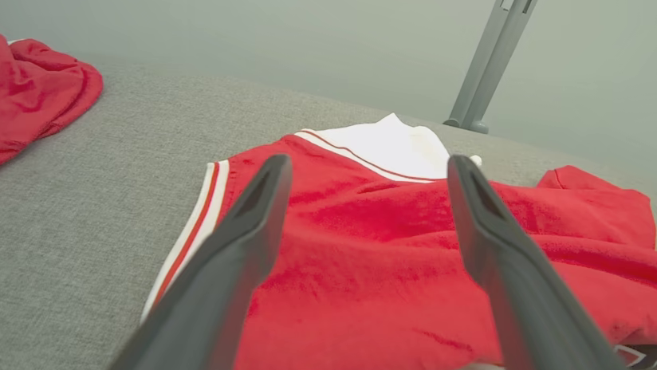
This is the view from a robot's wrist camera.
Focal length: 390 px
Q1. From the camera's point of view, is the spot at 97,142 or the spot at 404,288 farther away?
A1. the spot at 97,142

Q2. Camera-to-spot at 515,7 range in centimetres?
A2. roughly 54.6 centimetres

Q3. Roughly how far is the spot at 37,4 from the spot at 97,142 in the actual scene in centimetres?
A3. roughly 51.0 centimetres

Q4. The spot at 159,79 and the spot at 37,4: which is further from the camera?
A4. the spot at 37,4

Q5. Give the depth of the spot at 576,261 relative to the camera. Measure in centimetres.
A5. roughly 21.0 centimetres

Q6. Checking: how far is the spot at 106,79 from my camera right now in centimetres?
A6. roughly 35.2 centimetres

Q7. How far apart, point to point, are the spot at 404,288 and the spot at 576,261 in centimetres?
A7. roughly 10.2 centimetres

